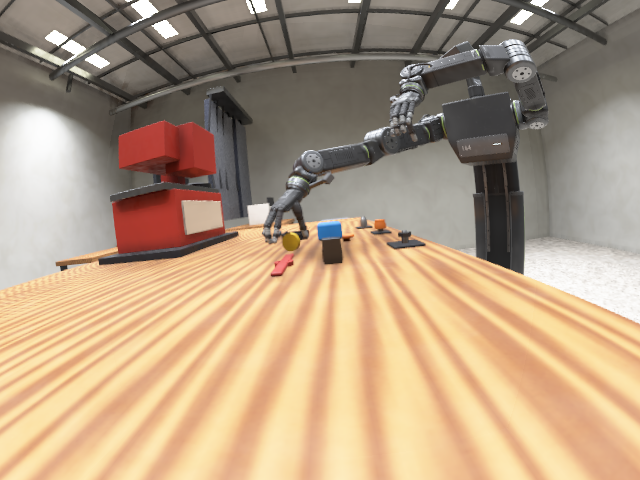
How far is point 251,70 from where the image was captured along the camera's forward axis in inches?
119.48

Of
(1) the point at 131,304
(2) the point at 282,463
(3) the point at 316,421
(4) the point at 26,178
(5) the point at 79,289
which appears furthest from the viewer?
(4) the point at 26,178

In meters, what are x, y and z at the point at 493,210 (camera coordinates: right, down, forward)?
(0.711, -0.121, 0.979)

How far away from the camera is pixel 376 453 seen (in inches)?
3.52

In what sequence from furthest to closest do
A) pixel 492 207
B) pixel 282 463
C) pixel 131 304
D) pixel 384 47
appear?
pixel 384 47
pixel 492 207
pixel 131 304
pixel 282 463

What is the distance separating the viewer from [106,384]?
13.5 centimetres

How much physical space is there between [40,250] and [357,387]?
12.542 feet

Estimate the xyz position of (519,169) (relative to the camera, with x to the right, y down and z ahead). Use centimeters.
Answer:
(352.9, -124.7, 391.3)

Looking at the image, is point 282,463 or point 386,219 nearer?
point 282,463

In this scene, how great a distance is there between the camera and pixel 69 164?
2.560 metres

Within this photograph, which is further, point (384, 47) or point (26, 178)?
point (384, 47)

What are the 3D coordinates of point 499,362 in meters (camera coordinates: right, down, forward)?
(0.109, 0.074, 0.132)

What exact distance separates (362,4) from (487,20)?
1851 millimetres

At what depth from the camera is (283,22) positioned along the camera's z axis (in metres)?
2.412

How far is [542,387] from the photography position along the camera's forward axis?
98mm

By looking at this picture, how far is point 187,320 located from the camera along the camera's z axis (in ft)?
0.857

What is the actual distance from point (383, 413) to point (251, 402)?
71mm

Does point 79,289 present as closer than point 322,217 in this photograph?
Yes

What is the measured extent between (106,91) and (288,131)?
3201 millimetres

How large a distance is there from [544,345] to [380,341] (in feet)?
0.393

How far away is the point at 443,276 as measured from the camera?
0.324m

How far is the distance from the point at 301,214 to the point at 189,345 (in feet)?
1.632

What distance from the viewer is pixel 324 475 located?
8.1 centimetres
